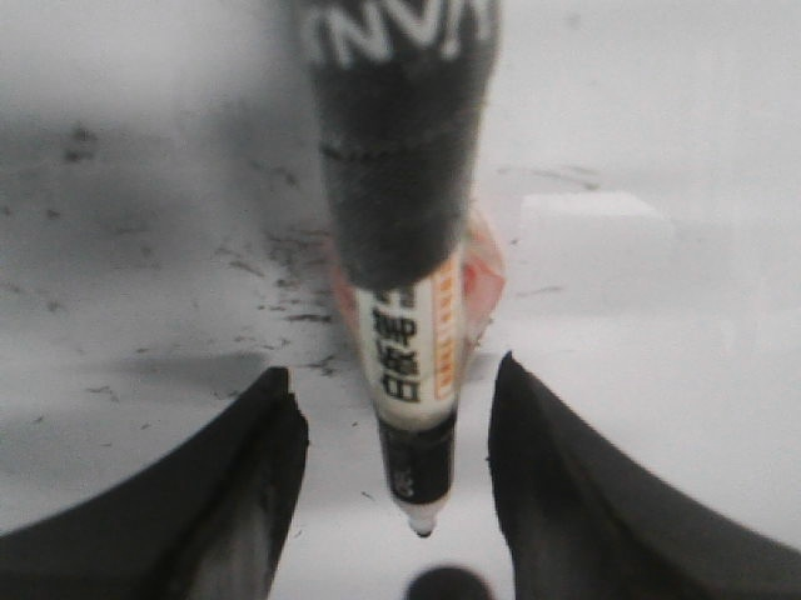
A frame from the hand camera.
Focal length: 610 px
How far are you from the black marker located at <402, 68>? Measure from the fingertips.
Distance is 0.079 m.

